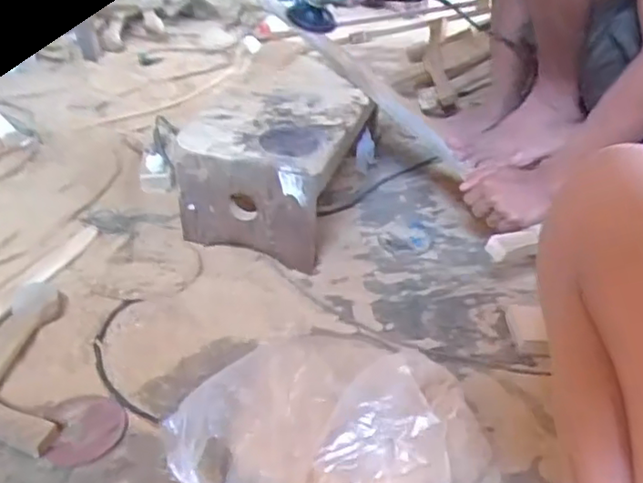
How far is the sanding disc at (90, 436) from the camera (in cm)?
76.2
